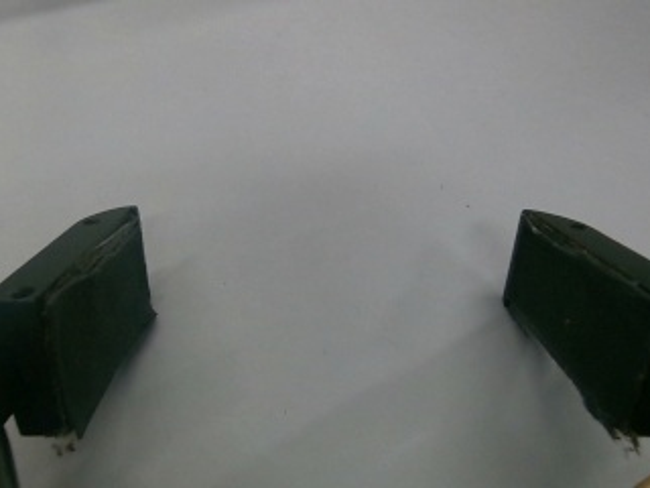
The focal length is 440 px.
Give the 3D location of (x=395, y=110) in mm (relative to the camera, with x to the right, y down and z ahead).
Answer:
(22, -43, 144)

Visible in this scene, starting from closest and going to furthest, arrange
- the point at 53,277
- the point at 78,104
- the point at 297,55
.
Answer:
1. the point at 53,277
2. the point at 78,104
3. the point at 297,55

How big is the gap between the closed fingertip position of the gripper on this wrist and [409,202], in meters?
0.030

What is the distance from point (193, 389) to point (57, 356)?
3.7cm

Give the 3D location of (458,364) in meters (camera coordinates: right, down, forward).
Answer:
(0.029, 0.027, 0.099)

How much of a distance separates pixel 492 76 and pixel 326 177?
0.078m

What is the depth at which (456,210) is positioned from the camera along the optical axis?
123 millimetres

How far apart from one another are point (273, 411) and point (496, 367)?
0.050 m

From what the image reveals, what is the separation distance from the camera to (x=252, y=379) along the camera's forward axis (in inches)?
3.67

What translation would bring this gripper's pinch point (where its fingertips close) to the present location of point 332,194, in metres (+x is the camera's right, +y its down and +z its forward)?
(0.004, -0.009, 0.015)

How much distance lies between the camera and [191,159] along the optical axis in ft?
0.415

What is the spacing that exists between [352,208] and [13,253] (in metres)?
0.088

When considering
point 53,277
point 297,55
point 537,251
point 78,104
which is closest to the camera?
point 53,277

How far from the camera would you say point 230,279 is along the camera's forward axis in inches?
4.18

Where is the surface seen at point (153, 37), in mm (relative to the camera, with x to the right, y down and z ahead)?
(-63, -76, 159)

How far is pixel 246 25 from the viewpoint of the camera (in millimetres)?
166

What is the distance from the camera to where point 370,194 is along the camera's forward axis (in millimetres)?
124

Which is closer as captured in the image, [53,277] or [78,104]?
[53,277]

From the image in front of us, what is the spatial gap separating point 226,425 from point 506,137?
116mm

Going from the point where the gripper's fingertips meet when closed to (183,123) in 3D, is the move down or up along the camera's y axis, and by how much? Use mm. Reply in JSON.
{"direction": "up", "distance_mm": 33}

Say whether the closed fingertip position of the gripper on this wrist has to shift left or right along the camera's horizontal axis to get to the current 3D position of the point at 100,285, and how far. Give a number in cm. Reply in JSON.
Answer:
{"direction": "left", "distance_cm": 3.5}

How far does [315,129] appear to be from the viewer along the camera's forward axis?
13.7cm

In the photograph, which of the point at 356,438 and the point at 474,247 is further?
the point at 474,247

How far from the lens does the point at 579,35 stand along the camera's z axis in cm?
17.6

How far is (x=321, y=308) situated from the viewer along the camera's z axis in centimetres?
10.4

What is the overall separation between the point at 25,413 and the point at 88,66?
0.129 metres
